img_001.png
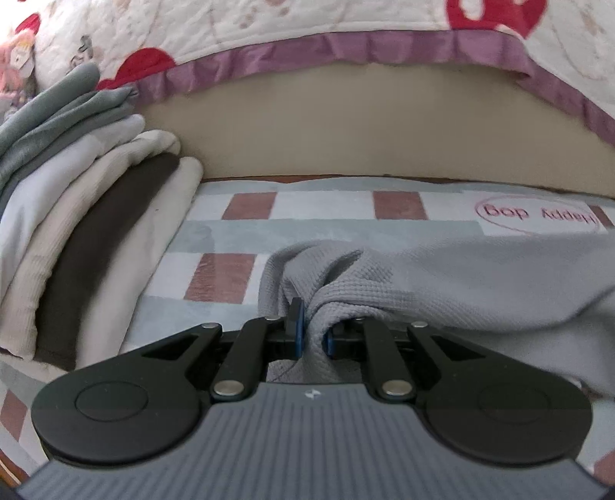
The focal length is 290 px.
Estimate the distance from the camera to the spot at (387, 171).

43cm

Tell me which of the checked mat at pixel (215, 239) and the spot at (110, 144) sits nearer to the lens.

the spot at (110, 144)

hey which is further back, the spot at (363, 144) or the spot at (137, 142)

the spot at (363, 144)

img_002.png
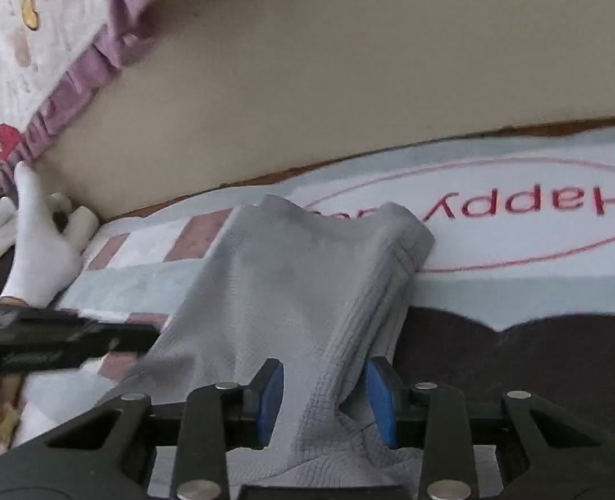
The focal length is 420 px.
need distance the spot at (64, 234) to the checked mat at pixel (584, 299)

68cm

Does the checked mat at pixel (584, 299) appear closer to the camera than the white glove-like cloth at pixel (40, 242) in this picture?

yes

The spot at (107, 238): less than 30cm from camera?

no

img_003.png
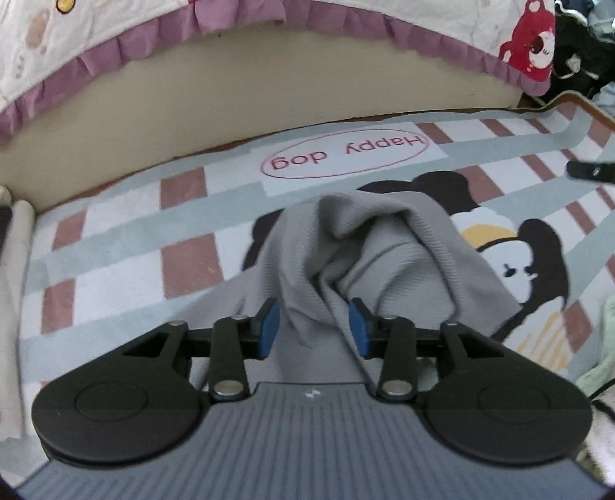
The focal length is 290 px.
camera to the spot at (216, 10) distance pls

21cm

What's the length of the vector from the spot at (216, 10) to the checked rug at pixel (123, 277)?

32cm

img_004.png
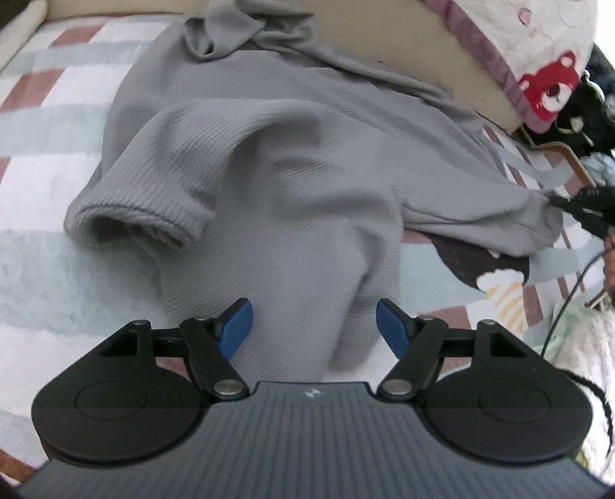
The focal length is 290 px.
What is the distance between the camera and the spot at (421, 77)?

48cm

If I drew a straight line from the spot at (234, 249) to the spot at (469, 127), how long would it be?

50cm

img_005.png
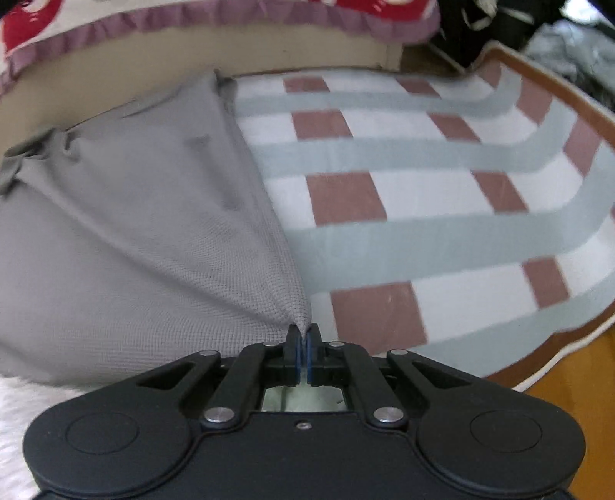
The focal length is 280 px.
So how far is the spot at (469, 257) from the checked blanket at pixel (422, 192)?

9cm

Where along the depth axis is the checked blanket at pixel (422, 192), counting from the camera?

28cm

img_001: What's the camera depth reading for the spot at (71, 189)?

20cm

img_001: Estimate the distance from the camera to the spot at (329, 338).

10cm

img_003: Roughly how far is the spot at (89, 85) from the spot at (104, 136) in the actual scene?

9cm

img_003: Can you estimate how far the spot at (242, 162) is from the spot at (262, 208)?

10cm

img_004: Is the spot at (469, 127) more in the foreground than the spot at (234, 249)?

no

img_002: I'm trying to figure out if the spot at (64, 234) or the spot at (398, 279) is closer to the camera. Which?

the spot at (398, 279)

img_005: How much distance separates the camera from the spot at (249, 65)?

41cm

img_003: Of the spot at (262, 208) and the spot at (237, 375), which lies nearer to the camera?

the spot at (237, 375)

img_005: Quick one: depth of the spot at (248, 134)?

33cm

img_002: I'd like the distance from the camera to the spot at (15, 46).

39cm

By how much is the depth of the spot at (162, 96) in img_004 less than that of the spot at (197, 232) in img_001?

17cm

